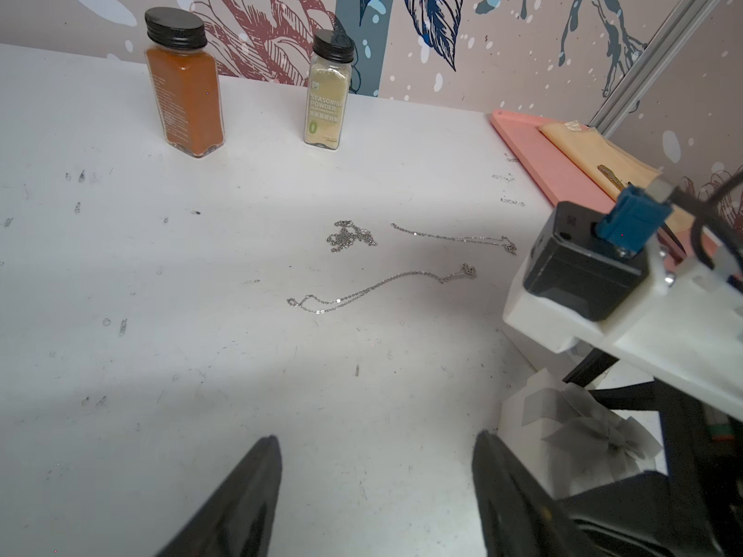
Query: Relative to the gripper in the camera image, which side does the pale jar at (328, 95) occupy, right or left?
Result: left
Query: To move the view from the pale jar at (328, 95) over to the orange jar at (183, 91), should the frame pan right or left?
Result: left
